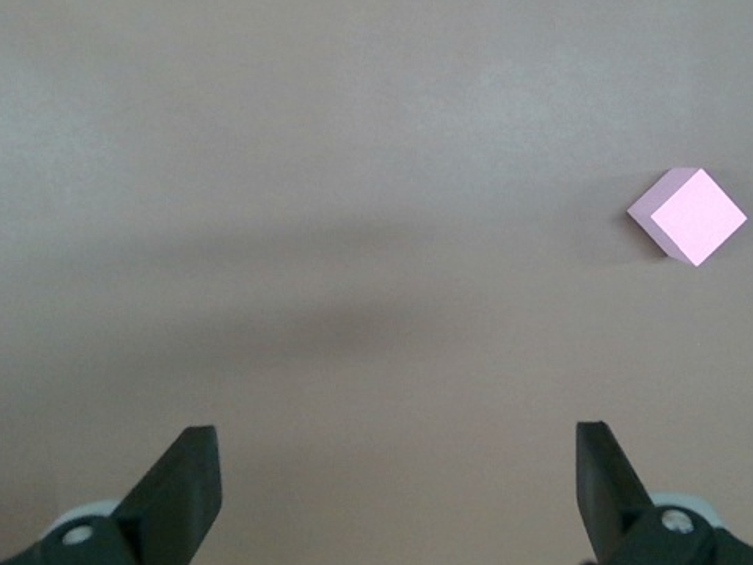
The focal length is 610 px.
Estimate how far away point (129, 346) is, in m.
0.58
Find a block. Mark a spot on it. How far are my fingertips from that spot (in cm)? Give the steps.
Where the fingertips would meet: pixel (400, 430), depth ≈ 16.4 cm
Block: pixel (689, 215), depth ≈ 50.8 cm
Ahead = object depth − fingertip depth = 50.8 − 16.4 = 34.4 cm
Right of the fingertips ≈ 22.0 cm
Down from the fingertips ≈ -5.5 cm
Straight-line distance = √(ahead² + right² + down²) = √(34.4² + 22.0² + (-5.5)²) = 41.2 cm
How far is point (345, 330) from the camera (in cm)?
57.8
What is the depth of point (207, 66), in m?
0.56
